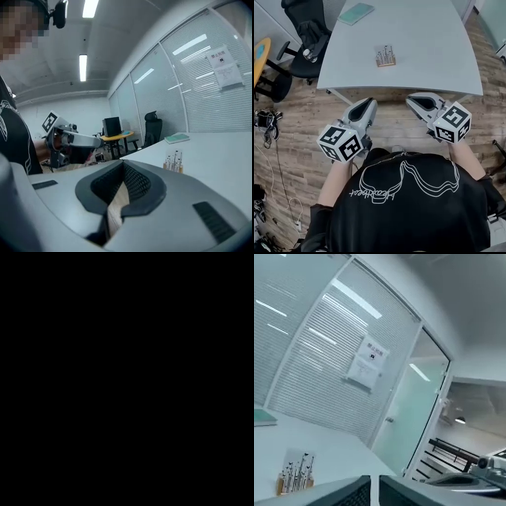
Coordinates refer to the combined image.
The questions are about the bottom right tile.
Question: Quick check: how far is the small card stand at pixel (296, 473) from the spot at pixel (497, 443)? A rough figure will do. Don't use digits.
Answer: Six hundred one centimetres.

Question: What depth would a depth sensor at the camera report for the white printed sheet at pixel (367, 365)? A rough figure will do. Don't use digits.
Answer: One hundred forty-five centimetres.

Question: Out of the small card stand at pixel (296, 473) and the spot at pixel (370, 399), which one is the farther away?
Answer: The spot at pixel (370, 399).

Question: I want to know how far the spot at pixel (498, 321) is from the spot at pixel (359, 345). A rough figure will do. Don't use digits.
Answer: Two hundred seventy-one centimetres.

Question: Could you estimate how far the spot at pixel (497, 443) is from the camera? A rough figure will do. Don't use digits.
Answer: Three hundred eighty-three centimetres.

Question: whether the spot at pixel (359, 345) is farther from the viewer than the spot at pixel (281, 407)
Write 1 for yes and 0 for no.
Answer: 1

